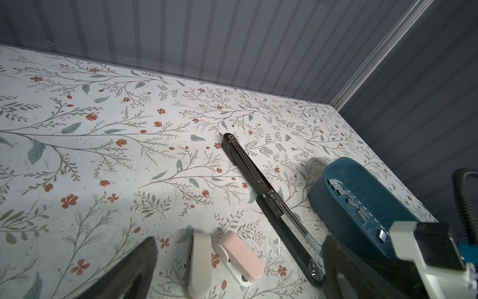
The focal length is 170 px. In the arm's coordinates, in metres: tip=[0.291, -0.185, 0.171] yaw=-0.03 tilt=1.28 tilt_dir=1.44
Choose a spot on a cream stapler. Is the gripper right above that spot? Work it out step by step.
Cream stapler: pixel (199, 261)
Spot straight below the gripper: (199, 287)
Offset right in the picture ≈ -0.003 m
Offset up in the picture ≈ 0.023 m
Picture right, in the arm's axes = (cos(yaw), sin(yaw)) = (cos(-0.03), sin(-0.03)) = (1.000, -0.030)
Picture up, in the arm's axes = (-sin(yaw), cos(yaw)) = (0.030, 1.000)
Move = offset right · picture right + offset up · picture up = -0.003 · (1.000, -0.030) + 0.023 · (0.030, 1.000) = (-0.002, 0.023) m
New position = tip + move = (0.291, -0.185) + (-0.002, 0.023) = (0.289, -0.162) m
Length of the move = √((-0.002)² + 0.023²) = 0.023 m
Lined up (within 0.02 m)? 0.023 ≥ 0.02, so no
